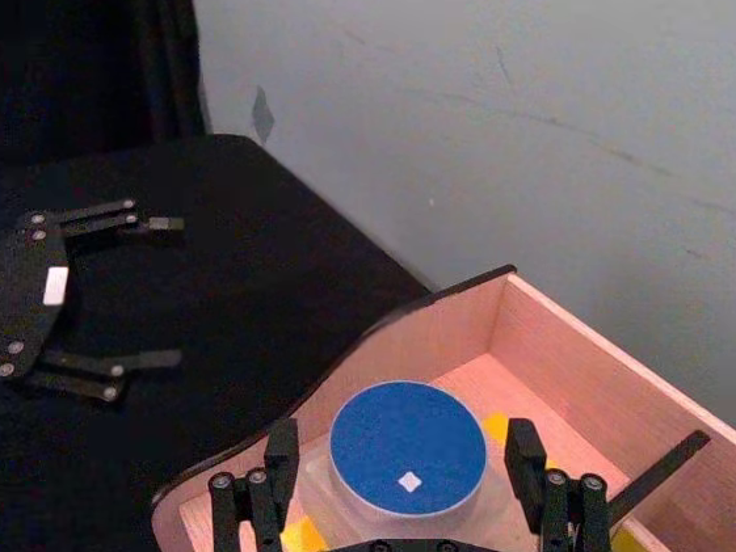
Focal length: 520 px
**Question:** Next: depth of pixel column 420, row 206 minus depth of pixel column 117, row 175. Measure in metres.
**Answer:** About -0.170m.

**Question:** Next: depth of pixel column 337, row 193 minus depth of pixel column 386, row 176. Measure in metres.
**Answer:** About 0.091m.

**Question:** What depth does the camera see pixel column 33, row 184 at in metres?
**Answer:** About 0.600m.

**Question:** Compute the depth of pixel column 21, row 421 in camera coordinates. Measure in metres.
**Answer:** About 0.338m.

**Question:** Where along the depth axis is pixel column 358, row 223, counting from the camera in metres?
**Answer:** About 0.557m.

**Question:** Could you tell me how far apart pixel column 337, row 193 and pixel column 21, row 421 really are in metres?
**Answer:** About 0.358m.

